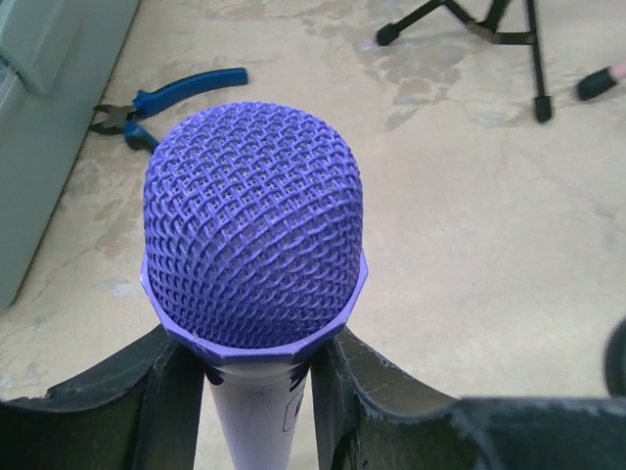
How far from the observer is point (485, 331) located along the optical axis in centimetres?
31.1

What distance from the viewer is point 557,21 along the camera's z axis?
1.357ft

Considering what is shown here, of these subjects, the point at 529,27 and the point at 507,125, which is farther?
the point at 507,125

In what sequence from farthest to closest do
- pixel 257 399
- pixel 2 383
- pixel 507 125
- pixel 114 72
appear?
pixel 114 72 > pixel 507 125 > pixel 2 383 > pixel 257 399

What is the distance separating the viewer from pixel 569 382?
0.297 m

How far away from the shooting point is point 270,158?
0.259 feet

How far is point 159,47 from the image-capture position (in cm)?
42.6

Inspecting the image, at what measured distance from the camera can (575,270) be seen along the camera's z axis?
12.79 inches

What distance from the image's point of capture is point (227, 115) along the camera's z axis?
0.279 feet

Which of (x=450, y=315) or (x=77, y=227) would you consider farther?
(x=77, y=227)

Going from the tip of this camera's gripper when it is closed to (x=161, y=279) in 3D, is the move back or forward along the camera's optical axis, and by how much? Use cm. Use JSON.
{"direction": "back", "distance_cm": 6.1}

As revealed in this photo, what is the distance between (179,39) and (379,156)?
0.804ft

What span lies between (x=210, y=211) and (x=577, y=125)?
39.1cm

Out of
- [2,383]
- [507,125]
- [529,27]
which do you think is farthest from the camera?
[507,125]

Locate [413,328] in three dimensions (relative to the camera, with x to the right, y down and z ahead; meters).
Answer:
(0.072, 0.068, 0.313)

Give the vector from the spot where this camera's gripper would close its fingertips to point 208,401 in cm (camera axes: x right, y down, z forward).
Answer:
(-5.7, 9.5, 15.1)

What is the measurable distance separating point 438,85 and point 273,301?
0.365 metres

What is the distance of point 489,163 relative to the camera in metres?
0.360

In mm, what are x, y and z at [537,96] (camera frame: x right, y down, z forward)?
(186, -115, 364)

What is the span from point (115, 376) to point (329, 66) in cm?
38.3

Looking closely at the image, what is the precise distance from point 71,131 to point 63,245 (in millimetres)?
101

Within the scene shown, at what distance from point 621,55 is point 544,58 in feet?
0.213

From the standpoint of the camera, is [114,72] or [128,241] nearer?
[128,241]

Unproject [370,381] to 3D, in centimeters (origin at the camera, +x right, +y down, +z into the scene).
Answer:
(1.0, 2.7, 7.8)

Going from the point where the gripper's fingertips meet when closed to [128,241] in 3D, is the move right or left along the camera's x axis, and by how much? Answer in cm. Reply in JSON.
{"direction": "left", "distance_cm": 13.8}

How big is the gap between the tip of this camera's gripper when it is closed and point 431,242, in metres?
0.220

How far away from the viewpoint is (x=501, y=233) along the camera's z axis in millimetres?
338
